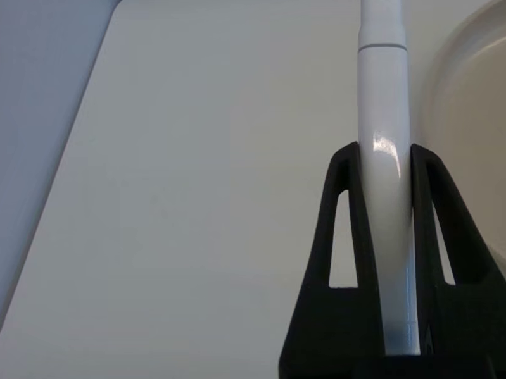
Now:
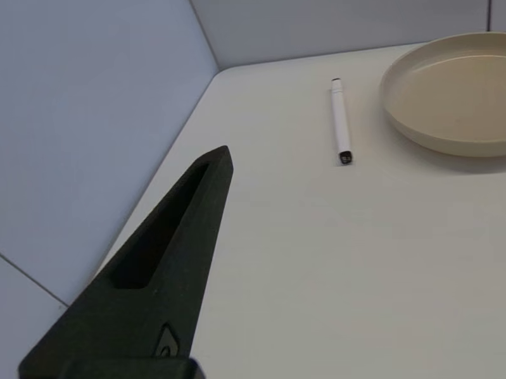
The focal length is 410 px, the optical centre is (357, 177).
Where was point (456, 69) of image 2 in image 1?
out of view
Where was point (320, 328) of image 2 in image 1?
out of view
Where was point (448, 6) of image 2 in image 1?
out of view
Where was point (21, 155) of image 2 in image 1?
out of view
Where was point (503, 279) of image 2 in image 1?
out of view
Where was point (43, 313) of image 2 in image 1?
out of view
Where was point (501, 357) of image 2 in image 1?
out of view
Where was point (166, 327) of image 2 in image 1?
on the gripper
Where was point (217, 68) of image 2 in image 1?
out of view
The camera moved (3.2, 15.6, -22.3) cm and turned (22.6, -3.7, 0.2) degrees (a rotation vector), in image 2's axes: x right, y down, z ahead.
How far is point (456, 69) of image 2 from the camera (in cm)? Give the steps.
Same point in image 1: out of view, so can't triangulate
Depth ≈ 50.0 cm
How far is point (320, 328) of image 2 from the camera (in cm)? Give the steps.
Same point in image 1: out of view, so can't triangulate
Depth ≈ 29.3 cm
